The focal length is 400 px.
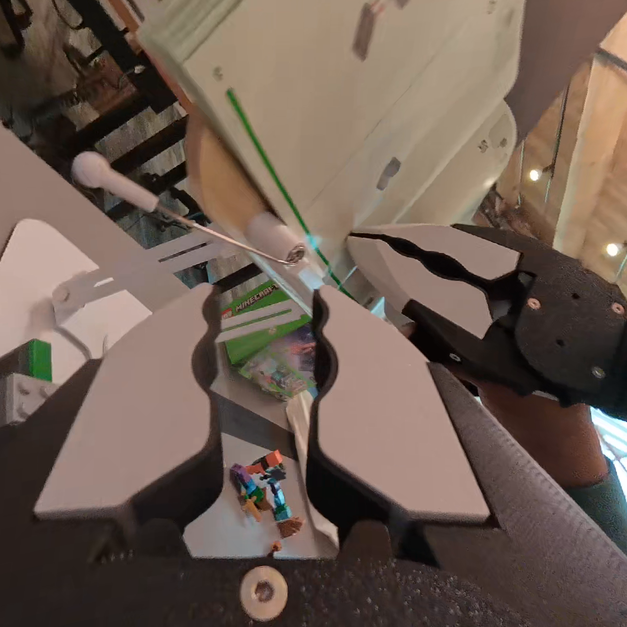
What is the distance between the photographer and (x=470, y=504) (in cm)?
6.7

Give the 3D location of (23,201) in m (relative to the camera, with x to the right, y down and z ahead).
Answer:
(-0.220, -0.084, 0.279)

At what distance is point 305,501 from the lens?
1.822 ft

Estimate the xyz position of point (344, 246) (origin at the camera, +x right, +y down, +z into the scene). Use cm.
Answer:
(1.7, -4.0, 24.9)

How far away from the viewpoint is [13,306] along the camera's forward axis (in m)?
0.223

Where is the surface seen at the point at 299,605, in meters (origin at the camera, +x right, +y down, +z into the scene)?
(-0.002, 0.035, 0.048)

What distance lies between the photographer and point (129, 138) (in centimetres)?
242.9

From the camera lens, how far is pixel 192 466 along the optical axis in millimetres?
66

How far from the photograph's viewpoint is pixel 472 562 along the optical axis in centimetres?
5.9

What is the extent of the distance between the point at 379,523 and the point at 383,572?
13mm

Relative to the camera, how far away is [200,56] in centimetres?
10.5

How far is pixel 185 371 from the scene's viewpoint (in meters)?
0.086

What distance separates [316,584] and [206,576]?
1.4 centimetres

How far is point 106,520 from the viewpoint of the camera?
0.057 metres
